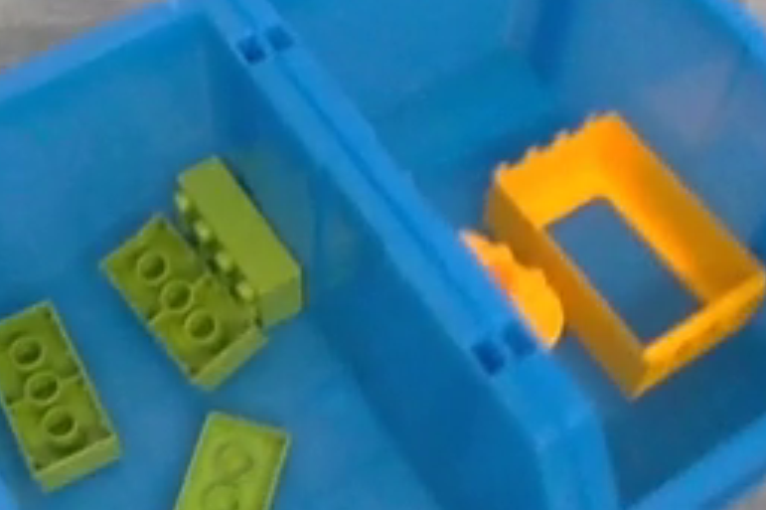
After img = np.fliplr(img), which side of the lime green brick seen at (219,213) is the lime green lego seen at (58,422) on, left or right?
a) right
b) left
a)

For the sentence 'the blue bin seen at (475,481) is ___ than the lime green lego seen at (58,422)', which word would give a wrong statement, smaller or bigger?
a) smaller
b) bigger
a)

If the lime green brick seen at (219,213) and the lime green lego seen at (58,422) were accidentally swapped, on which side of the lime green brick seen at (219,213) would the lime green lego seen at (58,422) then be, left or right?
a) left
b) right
b)

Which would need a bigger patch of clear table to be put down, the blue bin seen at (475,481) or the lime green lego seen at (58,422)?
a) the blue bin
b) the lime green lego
a)

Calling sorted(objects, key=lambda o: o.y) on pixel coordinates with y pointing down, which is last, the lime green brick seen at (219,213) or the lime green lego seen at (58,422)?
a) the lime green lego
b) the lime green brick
a)

